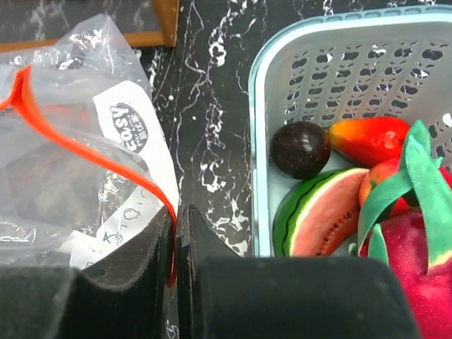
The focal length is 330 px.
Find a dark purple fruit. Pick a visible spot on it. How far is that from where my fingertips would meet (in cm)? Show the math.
Where the fingertips would meet: pixel (177, 211), depth ≈ 14.9 cm
Dark purple fruit: pixel (300, 148), depth ≈ 34.9 cm
Forward = object depth − fingertip depth = 34.9 − 14.9 = 20.0 cm
Right of the fingertips ≈ 12.0 cm
Down from the fingertips ≈ -4.4 cm
Straight-line distance = √(forward² + right² + down²) = √(20.0² + 12.0² + (-4.4)²) = 23.7 cm
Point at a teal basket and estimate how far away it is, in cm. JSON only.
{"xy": [262, 79], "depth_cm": 25.9}
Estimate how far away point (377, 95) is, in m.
0.332
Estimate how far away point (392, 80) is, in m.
0.312
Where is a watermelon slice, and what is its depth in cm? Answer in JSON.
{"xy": [320, 213], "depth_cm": 32.9}
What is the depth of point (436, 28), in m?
0.255
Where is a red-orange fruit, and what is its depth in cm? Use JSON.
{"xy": [369, 138], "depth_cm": 34.1}
